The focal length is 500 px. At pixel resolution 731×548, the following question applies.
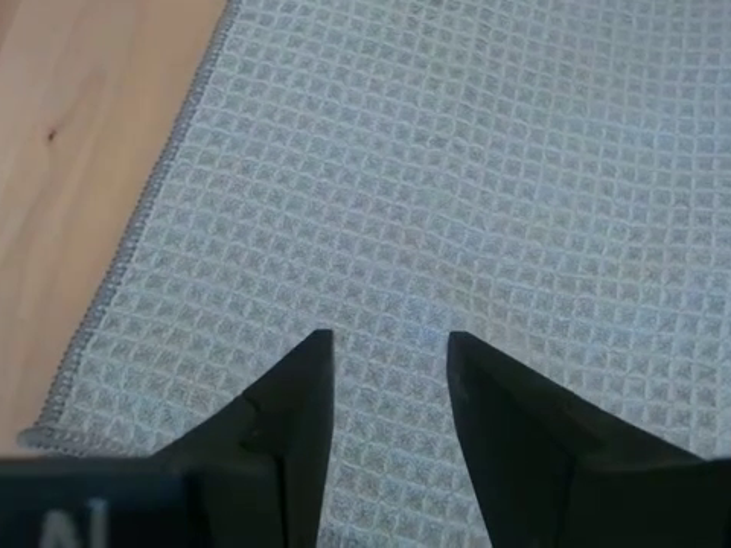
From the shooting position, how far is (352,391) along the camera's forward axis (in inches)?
6.02

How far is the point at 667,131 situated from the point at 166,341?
19.3cm

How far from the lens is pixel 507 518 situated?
77 mm

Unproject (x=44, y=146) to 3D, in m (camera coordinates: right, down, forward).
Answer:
(-0.113, -0.045, 0.170)

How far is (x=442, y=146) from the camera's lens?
17.9cm

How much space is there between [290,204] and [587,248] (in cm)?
10.3

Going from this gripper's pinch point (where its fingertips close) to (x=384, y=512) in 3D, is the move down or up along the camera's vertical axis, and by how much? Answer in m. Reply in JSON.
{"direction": "down", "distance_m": 0.051}

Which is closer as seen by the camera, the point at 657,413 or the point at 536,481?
the point at 536,481

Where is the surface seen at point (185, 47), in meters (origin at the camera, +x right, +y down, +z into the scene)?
(-0.068, -0.085, 0.184)

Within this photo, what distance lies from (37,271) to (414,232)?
0.125 meters

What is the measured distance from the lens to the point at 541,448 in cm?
6.6

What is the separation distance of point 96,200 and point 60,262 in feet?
0.079

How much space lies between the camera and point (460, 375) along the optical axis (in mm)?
97

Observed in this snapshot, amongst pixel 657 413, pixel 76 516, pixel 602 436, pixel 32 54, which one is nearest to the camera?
pixel 76 516

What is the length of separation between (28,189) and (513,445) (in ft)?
0.570

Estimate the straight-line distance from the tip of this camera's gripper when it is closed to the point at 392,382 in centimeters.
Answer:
4.8

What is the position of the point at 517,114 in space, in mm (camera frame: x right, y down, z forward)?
(56, -59, 184)

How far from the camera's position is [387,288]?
0.163m

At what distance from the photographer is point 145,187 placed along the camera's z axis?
0.550ft

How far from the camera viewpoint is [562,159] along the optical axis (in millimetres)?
180

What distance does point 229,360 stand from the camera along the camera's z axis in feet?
0.503

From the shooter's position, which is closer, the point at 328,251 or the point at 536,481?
the point at 536,481

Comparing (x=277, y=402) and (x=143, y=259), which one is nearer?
(x=277, y=402)

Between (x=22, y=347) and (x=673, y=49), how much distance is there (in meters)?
0.259

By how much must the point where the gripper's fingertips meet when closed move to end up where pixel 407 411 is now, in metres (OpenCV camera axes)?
(0.005, 0.024, 0.043)

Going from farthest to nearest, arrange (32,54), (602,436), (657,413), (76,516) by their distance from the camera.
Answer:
(32,54) → (657,413) → (602,436) → (76,516)

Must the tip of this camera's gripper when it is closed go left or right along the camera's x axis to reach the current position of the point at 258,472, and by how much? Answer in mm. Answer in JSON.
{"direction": "left", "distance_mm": 18}
